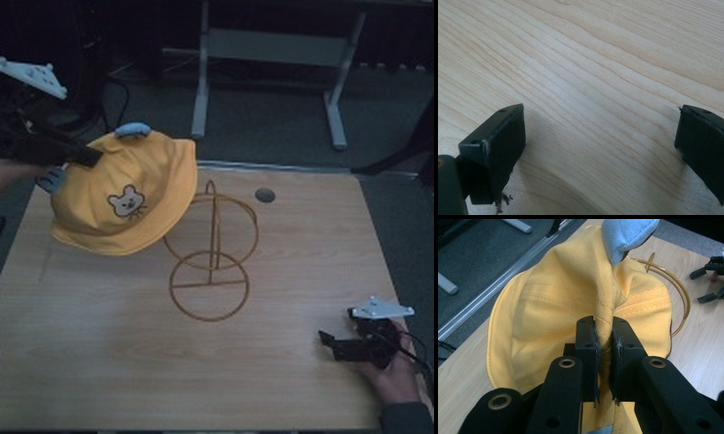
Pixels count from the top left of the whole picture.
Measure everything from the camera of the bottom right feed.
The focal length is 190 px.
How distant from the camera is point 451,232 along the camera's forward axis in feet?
5.24

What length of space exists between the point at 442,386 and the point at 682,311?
0.61m

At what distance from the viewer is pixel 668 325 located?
149 millimetres

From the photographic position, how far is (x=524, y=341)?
152 mm

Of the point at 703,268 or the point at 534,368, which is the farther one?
the point at 703,268

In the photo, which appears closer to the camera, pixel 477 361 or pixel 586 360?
pixel 586 360

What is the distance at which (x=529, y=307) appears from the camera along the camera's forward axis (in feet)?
0.50

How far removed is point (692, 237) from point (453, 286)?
1.74m

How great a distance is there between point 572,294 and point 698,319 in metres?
0.47

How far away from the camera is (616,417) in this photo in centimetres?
9.4

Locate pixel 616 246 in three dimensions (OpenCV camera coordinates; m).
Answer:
(0.018, -0.041, 0.099)

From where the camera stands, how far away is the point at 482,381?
44.4 centimetres

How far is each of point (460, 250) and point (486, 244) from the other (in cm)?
20.0

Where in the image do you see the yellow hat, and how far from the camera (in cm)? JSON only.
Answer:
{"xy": [572, 308], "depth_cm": 14.3}

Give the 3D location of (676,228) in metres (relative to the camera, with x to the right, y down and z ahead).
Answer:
(0.749, -0.771, 1.510)

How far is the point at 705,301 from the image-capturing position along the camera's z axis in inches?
19.49

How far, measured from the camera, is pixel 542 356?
13.7 centimetres

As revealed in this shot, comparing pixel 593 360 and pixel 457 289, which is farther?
pixel 457 289
